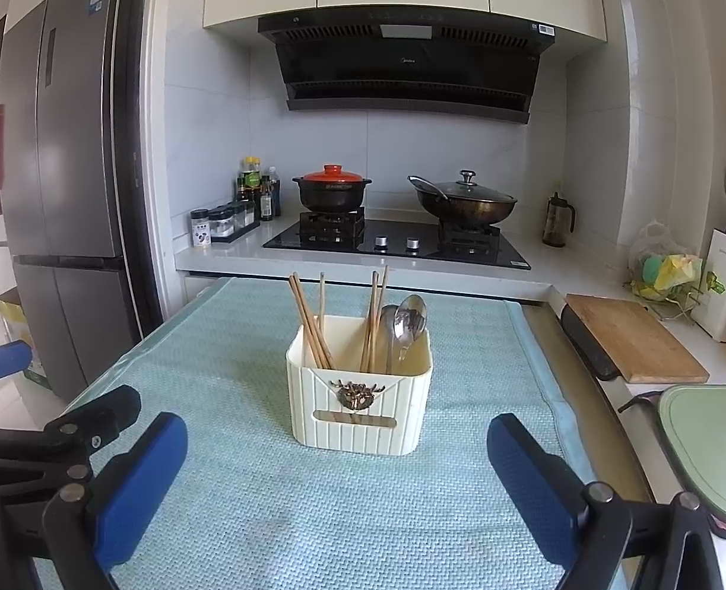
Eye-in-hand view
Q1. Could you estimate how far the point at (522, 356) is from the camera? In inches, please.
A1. 25

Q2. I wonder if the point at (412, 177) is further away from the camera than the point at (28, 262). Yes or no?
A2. No.

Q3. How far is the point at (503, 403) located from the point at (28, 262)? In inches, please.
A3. 66

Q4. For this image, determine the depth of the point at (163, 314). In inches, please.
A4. 38

